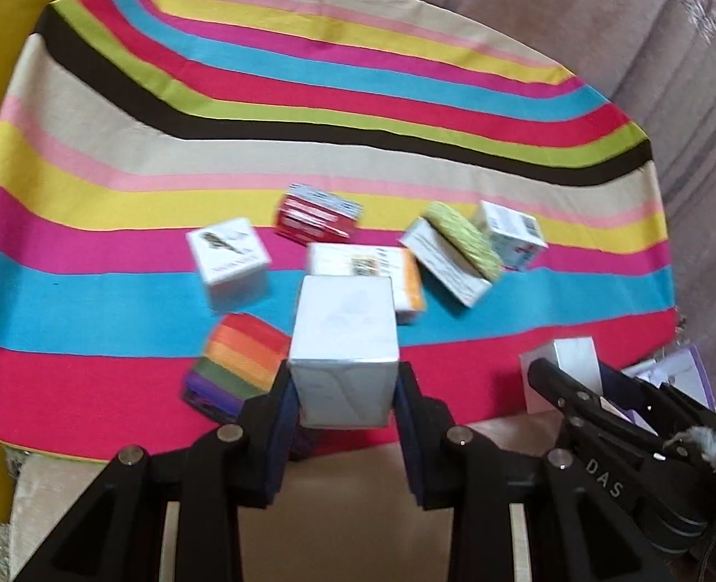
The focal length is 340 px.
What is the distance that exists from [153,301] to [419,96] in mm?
472

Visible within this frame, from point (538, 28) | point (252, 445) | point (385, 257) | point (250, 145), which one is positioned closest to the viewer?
point (252, 445)

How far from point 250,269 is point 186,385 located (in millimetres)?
74

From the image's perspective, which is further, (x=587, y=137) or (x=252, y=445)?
(x=587, y=137)

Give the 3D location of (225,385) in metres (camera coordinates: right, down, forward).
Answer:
(-0.065, 0.047, 0.156)

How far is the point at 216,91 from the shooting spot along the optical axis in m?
0.341

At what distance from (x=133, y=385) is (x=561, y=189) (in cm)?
58.0

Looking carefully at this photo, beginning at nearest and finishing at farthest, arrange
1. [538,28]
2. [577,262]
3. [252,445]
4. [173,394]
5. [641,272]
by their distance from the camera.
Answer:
1. [252,445]
2. [173,394]
3. [577,262]
4. [641,272]
5. [538,28]

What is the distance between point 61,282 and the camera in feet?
0.588

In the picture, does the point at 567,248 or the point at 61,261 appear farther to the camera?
the point at 567,248

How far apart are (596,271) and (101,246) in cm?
52.6

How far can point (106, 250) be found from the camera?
205mm

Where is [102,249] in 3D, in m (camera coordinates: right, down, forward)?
(-0.192, -0.030, 0.204)

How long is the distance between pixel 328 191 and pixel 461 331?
16.8 cm

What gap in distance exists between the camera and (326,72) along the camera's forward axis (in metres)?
0.430

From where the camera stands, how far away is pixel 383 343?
0.356ft

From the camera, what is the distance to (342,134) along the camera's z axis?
36.2cm

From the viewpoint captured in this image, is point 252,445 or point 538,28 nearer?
point 252,445

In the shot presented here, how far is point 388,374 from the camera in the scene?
10.7cm

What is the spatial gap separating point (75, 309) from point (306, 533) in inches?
8.08

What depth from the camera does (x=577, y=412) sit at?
0.401 ft

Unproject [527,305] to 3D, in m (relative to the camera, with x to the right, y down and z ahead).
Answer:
(0.155, 0.013, 0.286)

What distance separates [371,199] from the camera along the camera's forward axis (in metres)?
0.307
